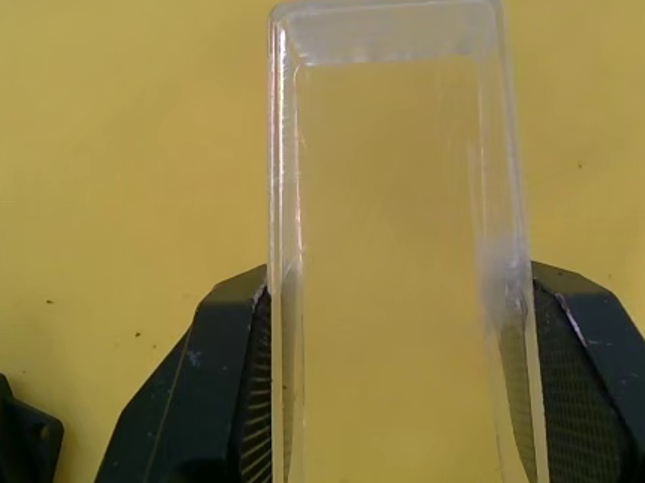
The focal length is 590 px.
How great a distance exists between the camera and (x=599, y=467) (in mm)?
63

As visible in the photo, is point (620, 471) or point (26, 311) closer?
point (620, 471)

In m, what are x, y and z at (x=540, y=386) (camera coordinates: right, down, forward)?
(0.030, 0.020, 0.080)

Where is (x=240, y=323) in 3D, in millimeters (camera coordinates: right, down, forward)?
(-10, 10, 73)

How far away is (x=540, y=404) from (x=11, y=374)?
0.150 m

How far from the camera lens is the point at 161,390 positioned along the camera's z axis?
6.6 cm

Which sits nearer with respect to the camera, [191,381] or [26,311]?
[191,381]

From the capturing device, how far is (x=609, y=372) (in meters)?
0.064

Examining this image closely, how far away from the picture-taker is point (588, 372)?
0.065 m

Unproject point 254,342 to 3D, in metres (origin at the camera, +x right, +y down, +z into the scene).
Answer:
(-0.008, 0.012, 0.073)

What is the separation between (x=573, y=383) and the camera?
0.227 ft

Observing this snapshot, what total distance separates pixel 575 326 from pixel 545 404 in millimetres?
14

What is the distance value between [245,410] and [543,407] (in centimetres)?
4.1

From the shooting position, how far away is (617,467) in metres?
0.060

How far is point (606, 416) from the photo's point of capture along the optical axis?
0.062 m

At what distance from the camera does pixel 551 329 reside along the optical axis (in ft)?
0.251

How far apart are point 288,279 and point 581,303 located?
4.6cm

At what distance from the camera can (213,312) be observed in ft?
0.247
